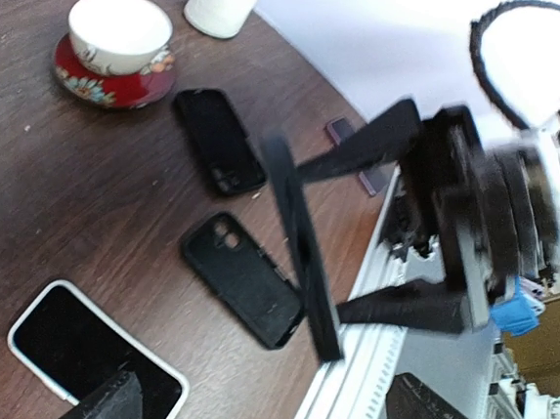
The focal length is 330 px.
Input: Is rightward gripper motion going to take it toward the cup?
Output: Nope.
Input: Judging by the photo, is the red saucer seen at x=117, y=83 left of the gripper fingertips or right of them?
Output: Left.
